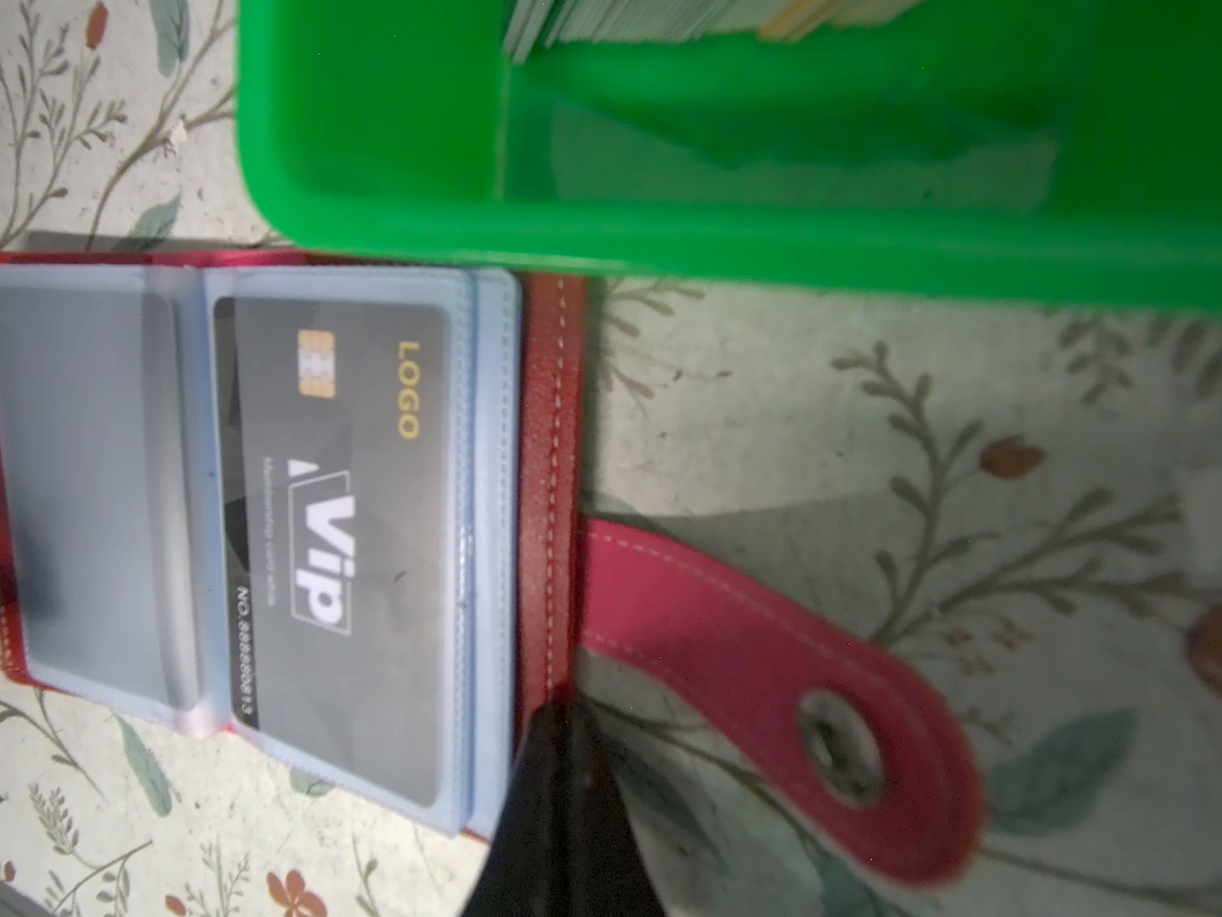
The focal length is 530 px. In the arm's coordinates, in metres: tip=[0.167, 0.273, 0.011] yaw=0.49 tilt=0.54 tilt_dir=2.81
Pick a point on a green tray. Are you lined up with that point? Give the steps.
Green tray: at (1085, 136)
Spot straight below the gripper: (568, 726)
Offset right in the picture ≈ 0.067 m
Offset up in the picture ≈ 0.085 m
Picture right, in the arm's axes = (cos(yaw), sin(yaw)) = (cos(0.49), sin(0.49)) = (0.882, 0.471)
Picture up, in the arm's axes = (-sin(yaw), cos(yaw)) = (-0.471, 0.882)
Move = offset right · picture right + offset up · picture up = 0.067 · (0.882, 0.471) + 0.085 · (-0.471, 0.882) = (0.019, 0.107) m
New position = tip + move = (0.167, 0.273) + (0.019, 0.107) = (0.186, 0.380) m
Distance to move = √(0.019² + 0.107²) = 0.109 m
Lined up (within 0.02 m)? 0.109 ≥ 0.02, so no
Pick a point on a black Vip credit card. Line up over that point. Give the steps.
Black Vip credit card: at (327, 372)
Spot straight below the gripper: (568, 726)
Offset right in the picture ≈ -0.040 m
Offset up in the picture ≈ 0.060 m
Picture right, in the arm's axes = (cos(yaw), sin(yaw)) = (cos(0.49), sin(0.49)) = (0.882, 0.471)
Picture up, in the arm's axes = (-sin(yaw), cos(yaw)) = (-0.471, 0.882)
Move = offset right · picture right + offset up · picture up = -0.040 · (0.882, 0.471) + 0.060 · (-0.471, 0.882) = (-0.064, 0.034) m
New position = tip + move = (0.167, 0.273) + (-0.064, 0.034) = (0.103, 0.307) m
Distance to move = √((-0.064)² + 0.034²) = 0.072 m
Already lined up (within 0.02 m)? 0.072 ≥ 0.02, so no
